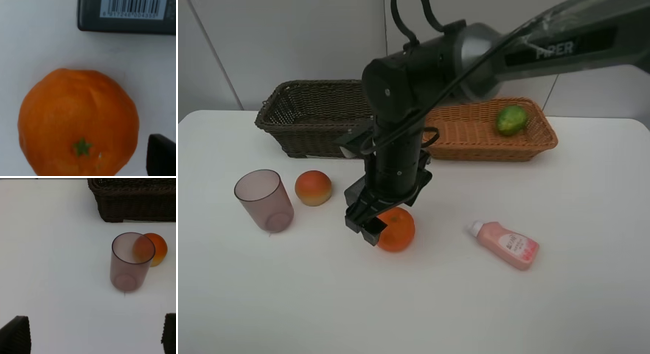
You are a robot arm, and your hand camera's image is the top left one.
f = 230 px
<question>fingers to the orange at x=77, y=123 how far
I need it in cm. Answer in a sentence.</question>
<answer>The orange at x=77, y=123 sits 1.7 cm from the gripper's fingertips.</answer>
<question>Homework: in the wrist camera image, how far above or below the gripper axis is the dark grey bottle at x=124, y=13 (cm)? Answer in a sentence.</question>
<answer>Measured in the wrist cam image, the dark grey bottle at x=124, y=13's vertical distance from the end effector's aim line is 6.2 cm up.</answer>
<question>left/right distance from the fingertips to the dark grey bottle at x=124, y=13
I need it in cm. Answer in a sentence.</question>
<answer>The off-center distance of the dark grey bottle at x=124, y=13 from the gripper centerline is 3.7 cm right.</answer>
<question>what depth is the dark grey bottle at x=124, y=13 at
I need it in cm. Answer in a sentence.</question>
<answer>Looking through the camera, the dark grey bottle at x=124, y=13 is about 14.1 cm away.</answer>
